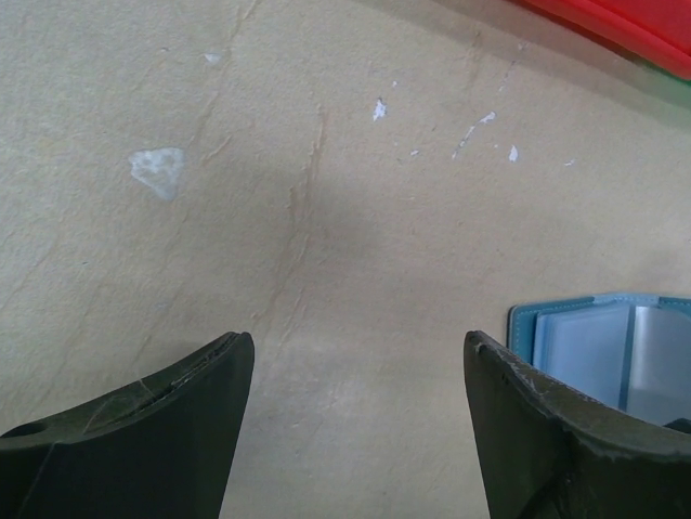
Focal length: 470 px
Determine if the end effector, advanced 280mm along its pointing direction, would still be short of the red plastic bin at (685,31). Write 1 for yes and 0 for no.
0

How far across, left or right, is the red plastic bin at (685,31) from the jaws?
Right 141mm.

